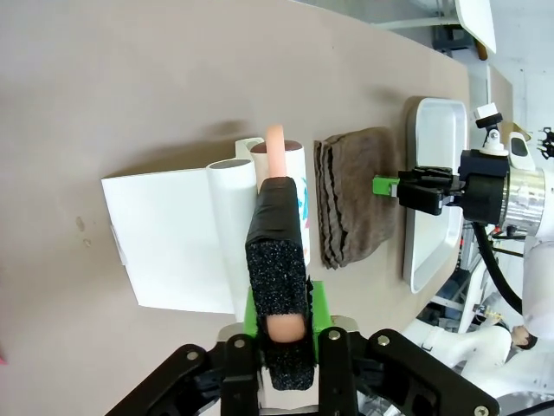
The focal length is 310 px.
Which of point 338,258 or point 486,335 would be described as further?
point 486,335

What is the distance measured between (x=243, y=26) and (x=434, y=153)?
47.1 cm

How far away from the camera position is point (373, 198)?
15.99 inches

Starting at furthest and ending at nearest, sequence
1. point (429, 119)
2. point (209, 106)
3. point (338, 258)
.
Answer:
1. point (429, 119)
2. point (338, 258)
3. point (209, 106)

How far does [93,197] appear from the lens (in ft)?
0.61

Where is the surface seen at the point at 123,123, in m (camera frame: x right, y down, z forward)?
(-0.111, -0.070, 0.190)

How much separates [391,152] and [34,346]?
0.47 m

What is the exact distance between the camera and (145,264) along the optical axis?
0.678 ft

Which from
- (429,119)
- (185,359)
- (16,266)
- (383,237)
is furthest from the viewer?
(429,119)

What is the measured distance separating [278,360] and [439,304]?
2.49 meters

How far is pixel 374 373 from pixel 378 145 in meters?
0.35

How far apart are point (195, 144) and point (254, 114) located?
0.211 ft

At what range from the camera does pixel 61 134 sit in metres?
0.16

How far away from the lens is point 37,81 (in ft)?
0.46

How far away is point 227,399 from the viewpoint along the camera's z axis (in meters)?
0.08

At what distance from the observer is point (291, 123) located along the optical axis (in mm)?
295

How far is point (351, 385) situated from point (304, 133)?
0.873 ft

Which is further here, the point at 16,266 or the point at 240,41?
the point at 240,41

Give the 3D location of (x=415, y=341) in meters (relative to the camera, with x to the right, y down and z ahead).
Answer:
(0.372, 0.326, 0.780)

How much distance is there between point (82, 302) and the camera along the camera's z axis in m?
0.19

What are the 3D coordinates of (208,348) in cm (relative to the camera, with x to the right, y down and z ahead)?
(-7.3, 12.1, 28.2)

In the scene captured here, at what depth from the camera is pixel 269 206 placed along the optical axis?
0.406ft

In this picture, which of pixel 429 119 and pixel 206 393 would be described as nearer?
pixel 206 393
